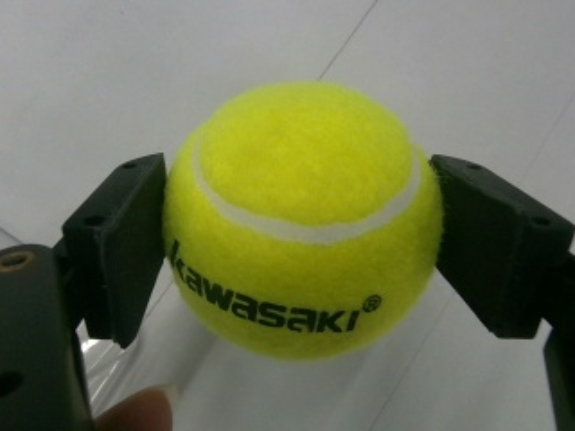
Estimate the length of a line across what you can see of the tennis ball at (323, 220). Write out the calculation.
Actual size ≈ 6.8 cm
Edges: (164, 220), (441, 220)
Size in pixels = 441 - 164 = 277 px
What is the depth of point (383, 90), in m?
0.159
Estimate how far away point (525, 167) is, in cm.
15.8
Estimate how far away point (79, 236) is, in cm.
7.4
